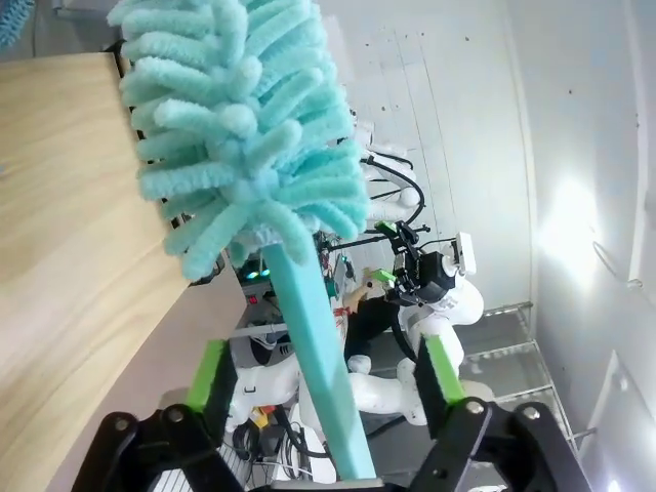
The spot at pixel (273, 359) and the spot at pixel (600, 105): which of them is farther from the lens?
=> the spot at pixel (273, 359)
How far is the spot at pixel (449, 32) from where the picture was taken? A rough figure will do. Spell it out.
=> two hundred seventy-nine centimetres
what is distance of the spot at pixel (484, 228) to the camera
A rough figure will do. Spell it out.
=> three hundred fifty-six centimetres
